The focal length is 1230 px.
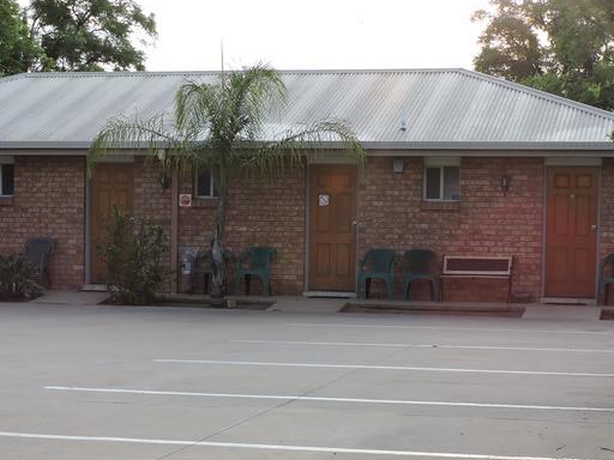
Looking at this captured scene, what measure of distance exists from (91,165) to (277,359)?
1126cm

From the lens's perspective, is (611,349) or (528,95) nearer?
(611,349)

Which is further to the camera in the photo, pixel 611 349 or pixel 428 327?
pixel 428 327

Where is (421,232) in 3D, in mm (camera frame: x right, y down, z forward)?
(2106, 60, 22816)

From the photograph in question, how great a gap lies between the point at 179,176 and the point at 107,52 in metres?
26.0

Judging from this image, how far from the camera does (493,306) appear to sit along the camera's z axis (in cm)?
2134

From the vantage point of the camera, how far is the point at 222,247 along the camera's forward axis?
22.3 m

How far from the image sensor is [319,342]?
15641 millimetres

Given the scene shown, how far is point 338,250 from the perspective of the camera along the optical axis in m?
23.3

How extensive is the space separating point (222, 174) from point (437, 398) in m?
12.4

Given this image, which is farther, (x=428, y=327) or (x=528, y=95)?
(x=528, y=95)

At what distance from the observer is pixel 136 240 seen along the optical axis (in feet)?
73.9

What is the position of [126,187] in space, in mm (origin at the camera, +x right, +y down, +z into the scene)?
(-3574, -840, 24474)

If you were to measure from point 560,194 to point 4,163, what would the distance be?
11023 mm

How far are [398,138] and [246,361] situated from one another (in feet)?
32.9

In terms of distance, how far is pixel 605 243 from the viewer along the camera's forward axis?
22.0 m

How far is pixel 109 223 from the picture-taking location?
74.9 feet

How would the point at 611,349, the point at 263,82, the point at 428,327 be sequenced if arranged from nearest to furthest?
the point at 611,349, the point at 428,327, the point at 263,82

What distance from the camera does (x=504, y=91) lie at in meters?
25.3

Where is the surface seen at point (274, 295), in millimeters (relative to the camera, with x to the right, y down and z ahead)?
(-625, 1238, 23339)

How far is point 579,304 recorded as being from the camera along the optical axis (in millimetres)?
21830

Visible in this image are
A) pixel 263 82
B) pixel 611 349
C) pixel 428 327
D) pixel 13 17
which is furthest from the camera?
pixel 13 17

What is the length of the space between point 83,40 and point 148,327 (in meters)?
32.1
